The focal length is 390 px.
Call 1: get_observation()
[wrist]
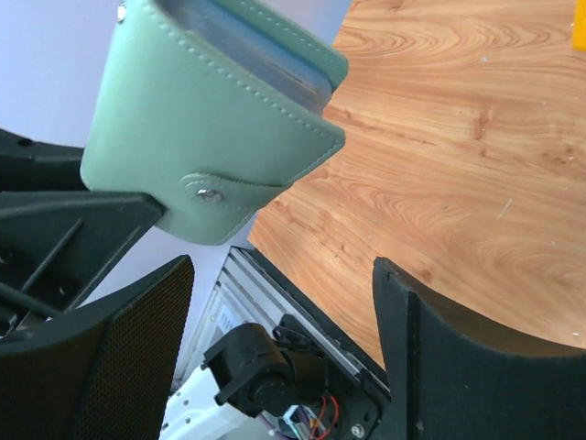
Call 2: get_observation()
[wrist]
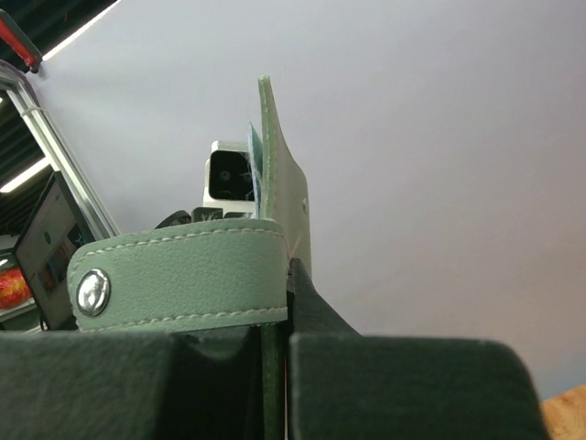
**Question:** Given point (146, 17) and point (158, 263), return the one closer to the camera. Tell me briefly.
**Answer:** Pretty sure it's point (158, 263).

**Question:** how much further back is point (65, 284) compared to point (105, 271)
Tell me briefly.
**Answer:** by 56.7 centimeters

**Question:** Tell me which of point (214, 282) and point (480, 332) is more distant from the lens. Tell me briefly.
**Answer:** I'd go with point (480, 332).

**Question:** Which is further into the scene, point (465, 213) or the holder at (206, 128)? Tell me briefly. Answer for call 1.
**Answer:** It would be point (465, 213).

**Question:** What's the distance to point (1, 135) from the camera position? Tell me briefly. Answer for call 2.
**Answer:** Approximately 300.8 centimeters.

